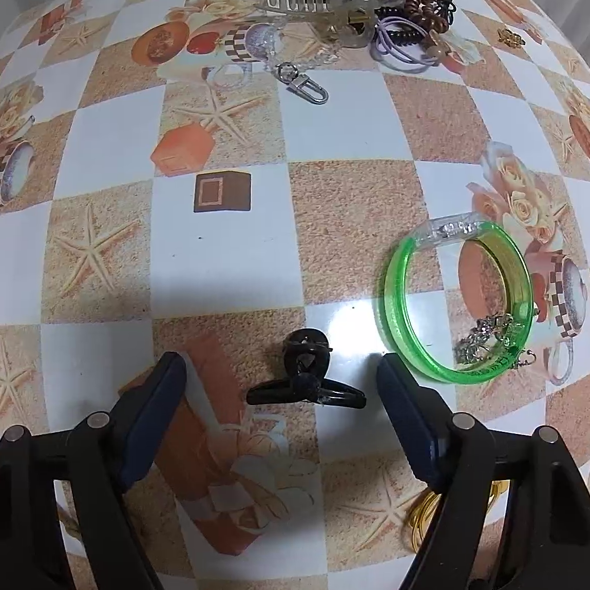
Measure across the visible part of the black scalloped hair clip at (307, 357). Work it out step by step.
Actual span ≈ 2.7 cm
Endpoints: (306, 401), (308, 328)
Apparent span = sqrt((308 - 306)^2 + (401 - 328)^2) = 73 px
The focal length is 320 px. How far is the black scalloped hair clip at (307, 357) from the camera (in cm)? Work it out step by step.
Distance from the camera = focal length * actual span / apparent span = 320 * 2.7 / 73 = 11.8 cm
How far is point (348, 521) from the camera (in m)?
0.11
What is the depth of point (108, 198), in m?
0.14
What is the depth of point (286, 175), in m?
0.14
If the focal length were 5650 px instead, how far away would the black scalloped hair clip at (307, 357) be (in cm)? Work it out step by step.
Distance from the camera = focal length * actual span / apparent span = 5650 * 2.7 / 73 = 209.0 cm
